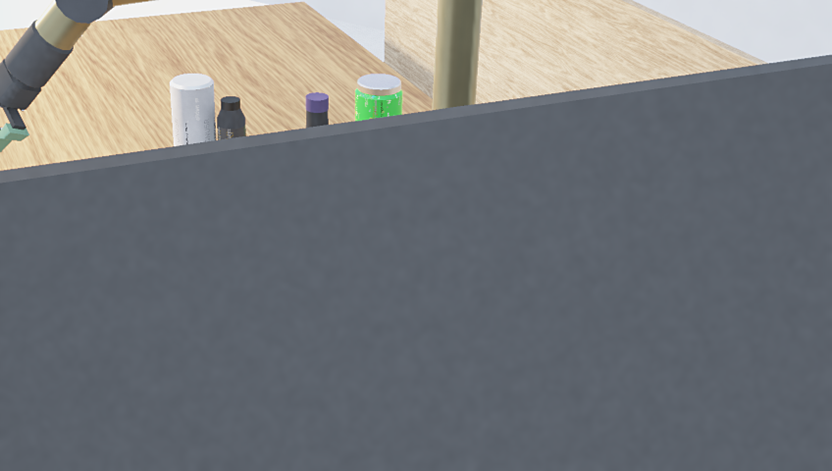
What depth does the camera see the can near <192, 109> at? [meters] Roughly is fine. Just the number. 1.8
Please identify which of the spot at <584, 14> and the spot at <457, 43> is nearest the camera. spot at <457, 43>
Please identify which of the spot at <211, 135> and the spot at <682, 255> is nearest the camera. spot at <682, 255>
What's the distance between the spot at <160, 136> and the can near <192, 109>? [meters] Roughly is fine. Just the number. 0.4
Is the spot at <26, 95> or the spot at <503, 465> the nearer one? spot at <503, 465>
